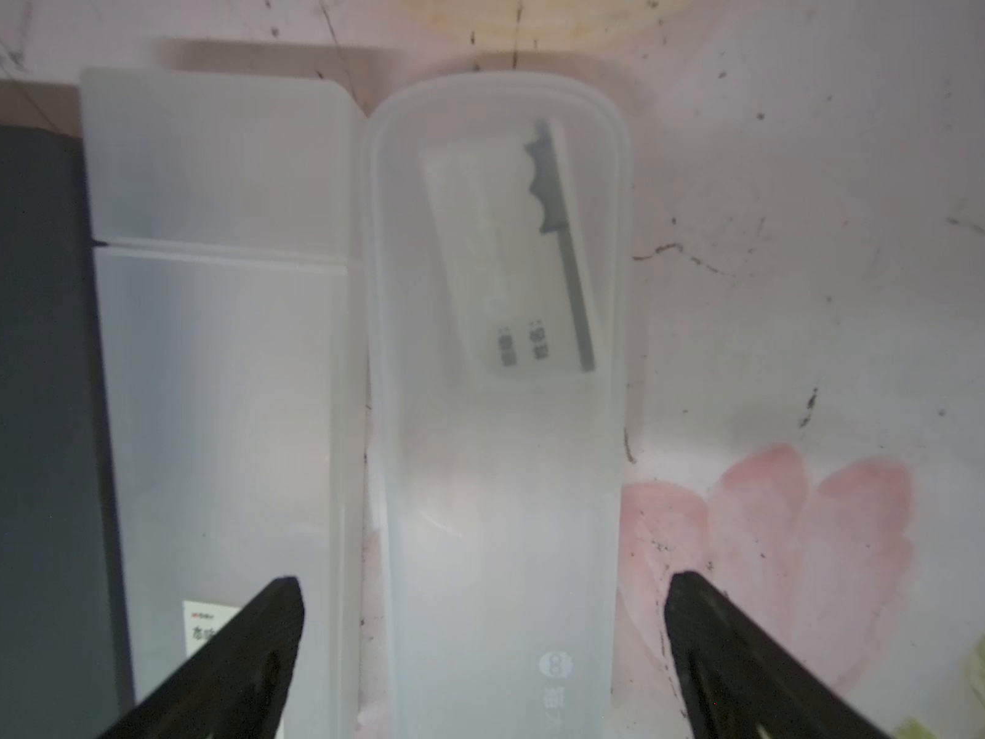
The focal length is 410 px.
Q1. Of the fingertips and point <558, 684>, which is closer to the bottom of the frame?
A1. point <558, 684>

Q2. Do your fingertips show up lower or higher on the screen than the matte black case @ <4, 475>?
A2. lower

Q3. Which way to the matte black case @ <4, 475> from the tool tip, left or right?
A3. left

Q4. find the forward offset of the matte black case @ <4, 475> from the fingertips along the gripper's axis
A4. 3.8 centimetres

